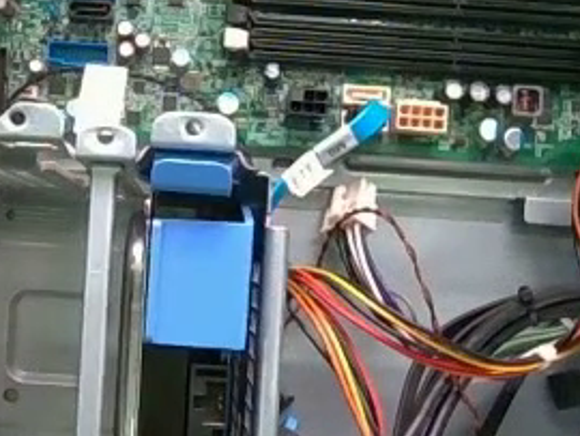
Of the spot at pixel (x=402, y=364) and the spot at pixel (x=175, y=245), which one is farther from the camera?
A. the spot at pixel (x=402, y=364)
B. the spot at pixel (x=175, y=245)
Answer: A
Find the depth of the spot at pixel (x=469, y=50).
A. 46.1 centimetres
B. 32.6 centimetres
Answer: B
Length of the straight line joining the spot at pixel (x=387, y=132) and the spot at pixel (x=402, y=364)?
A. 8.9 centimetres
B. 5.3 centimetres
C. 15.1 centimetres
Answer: A
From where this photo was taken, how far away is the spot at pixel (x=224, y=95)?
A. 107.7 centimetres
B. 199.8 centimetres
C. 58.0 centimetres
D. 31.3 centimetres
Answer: D
